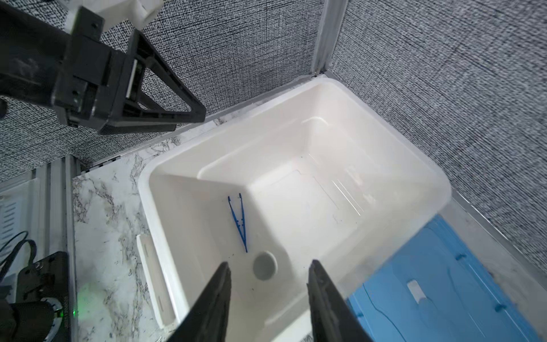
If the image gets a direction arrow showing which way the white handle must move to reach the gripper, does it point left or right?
left
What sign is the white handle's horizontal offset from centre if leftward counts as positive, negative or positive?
negative
